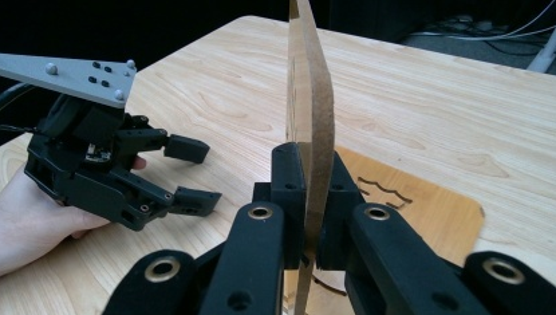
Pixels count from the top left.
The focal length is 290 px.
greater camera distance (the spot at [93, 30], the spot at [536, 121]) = the spot at [93, 30]
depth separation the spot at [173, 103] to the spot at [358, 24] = 99.5 cm
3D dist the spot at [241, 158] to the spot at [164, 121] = 13.5 cm
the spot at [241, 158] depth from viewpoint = 30.1 cm
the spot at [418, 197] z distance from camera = 23.0 cm
